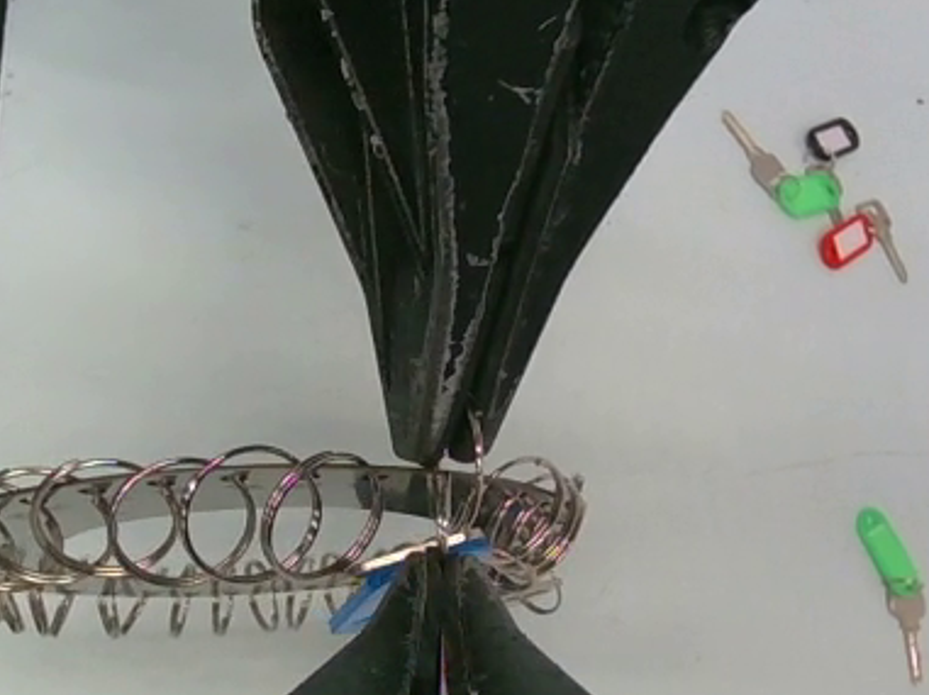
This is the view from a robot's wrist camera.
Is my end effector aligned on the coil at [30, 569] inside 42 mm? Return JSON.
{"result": false}

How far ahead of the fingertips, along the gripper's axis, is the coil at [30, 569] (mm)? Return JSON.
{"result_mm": 12}

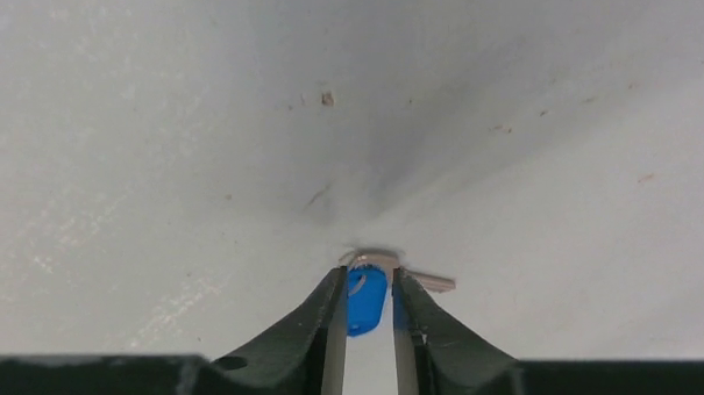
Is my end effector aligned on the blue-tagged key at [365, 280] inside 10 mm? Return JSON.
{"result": false}

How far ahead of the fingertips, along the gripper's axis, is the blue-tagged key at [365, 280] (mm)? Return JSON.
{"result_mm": 19}

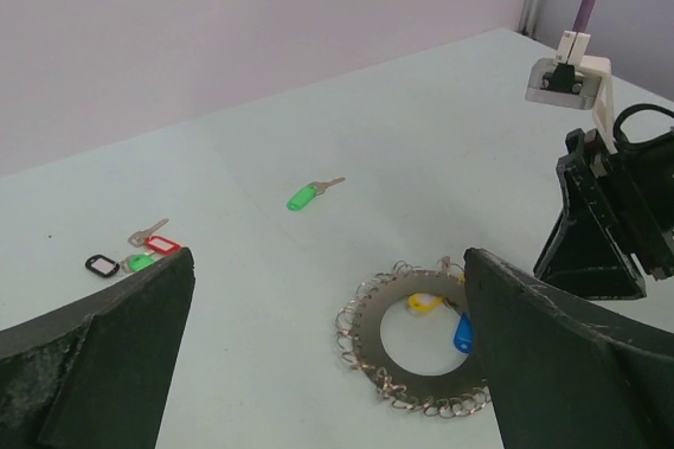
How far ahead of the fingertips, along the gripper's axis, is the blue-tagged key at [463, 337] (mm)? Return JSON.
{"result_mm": 99}

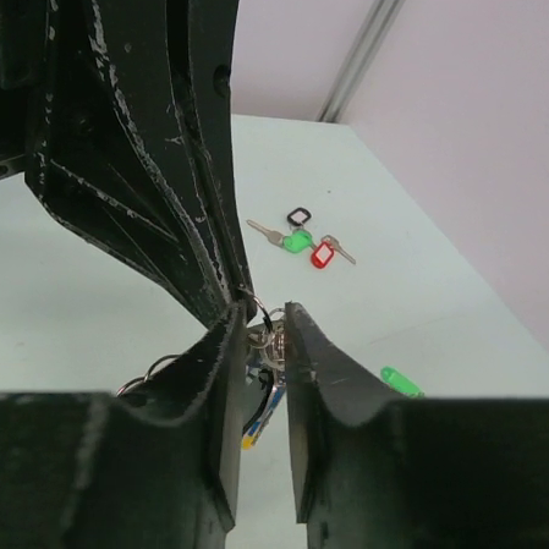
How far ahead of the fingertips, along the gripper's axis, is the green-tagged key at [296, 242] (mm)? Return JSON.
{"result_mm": 298}

